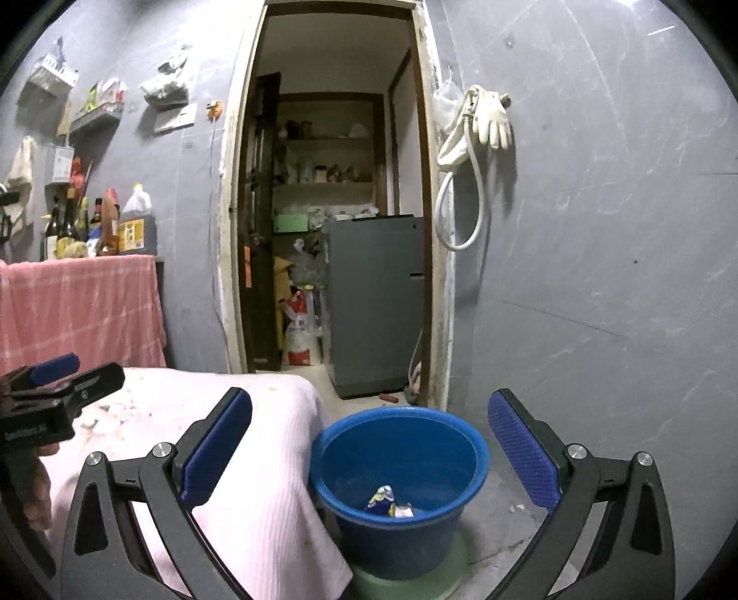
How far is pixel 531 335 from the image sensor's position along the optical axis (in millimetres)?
663

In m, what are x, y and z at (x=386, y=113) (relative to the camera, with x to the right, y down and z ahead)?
(0.162, -1.539, 1.862)

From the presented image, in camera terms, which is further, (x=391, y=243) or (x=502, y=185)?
(x=391, y=243)

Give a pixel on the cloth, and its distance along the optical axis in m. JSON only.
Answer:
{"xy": [258, 499], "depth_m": 0.192}

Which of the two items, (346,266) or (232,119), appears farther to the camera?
(346,266)

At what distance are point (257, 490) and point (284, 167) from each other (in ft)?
7.134

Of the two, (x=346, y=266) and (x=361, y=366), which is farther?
(x=361, y=366)

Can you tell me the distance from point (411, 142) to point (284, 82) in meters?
1.168

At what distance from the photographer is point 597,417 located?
1.360ft

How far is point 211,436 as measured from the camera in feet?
0.241

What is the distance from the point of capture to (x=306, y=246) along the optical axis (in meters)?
1.788

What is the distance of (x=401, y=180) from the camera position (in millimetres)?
1813

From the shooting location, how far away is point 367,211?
81.78 inches

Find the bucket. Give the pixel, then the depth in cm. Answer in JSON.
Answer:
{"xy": [401, 462], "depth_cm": 50.7}

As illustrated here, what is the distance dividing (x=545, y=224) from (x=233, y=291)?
0.913 metres

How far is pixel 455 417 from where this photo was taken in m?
0.453

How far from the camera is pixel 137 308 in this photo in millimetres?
586

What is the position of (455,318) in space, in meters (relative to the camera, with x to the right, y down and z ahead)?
(0.308, 0.036, 0.949)

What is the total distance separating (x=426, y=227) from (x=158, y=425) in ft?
3.246
